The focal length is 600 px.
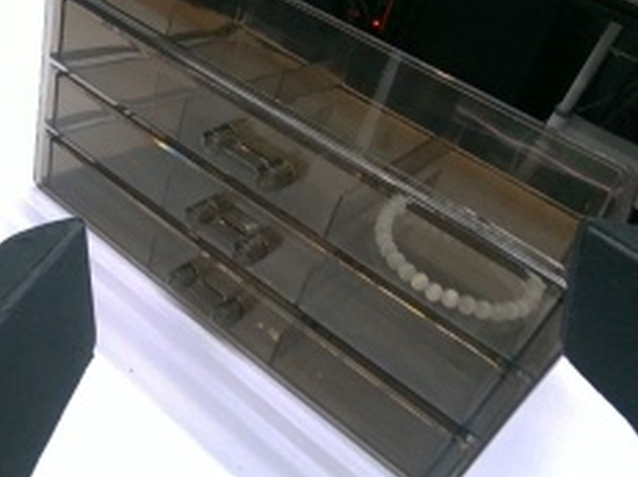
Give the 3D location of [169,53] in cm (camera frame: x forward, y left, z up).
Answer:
(21.8, 5.6, 6.9)

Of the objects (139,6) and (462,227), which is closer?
(462,227)

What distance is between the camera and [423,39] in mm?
1847

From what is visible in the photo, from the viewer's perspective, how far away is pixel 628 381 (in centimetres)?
8.9

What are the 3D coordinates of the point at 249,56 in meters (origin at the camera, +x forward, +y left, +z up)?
(0.345, 0.041, 0.107)

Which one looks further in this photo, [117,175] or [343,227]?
[117,175]

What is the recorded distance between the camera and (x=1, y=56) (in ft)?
1.260

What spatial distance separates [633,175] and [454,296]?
0.413 feet

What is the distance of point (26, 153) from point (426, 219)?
0.758 ft

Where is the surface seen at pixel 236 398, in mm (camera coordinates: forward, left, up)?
(236, 33, -62)

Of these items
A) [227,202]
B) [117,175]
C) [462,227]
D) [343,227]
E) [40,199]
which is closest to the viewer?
[462,227]

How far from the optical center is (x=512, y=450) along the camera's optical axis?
264 mm

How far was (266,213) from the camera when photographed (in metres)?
0.220

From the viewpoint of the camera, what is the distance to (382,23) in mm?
1938

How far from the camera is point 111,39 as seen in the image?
23.2 cm

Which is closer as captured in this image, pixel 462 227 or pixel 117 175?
pixel 462 227

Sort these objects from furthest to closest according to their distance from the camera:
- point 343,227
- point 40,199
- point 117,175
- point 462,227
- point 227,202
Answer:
1. point 40,199
2. point 117,175
3. point 227,202
4. point 343,227
5. point 462,227

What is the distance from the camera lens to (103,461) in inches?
7.84

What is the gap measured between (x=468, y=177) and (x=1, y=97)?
27.4 cm

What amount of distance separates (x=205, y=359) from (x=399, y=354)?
0.082m

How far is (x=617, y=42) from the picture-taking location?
155.8 cm

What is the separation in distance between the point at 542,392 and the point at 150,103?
0.226 m

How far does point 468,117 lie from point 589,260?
0.212 meters
